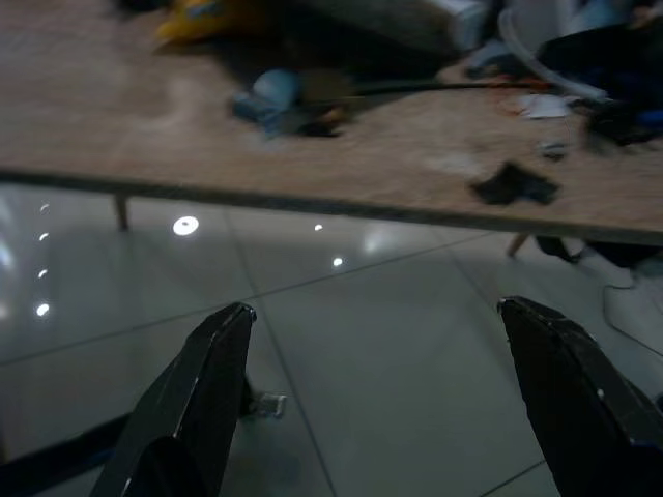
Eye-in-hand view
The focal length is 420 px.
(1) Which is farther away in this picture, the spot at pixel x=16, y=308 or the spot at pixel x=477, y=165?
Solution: spot at pixel x=16, y=308
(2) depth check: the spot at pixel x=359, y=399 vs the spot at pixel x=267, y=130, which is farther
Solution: spot at pixel x=359, y=399
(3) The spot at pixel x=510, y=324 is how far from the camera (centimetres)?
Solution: 10.3
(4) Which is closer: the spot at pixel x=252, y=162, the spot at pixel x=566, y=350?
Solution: spot at pixel x=566, y=350
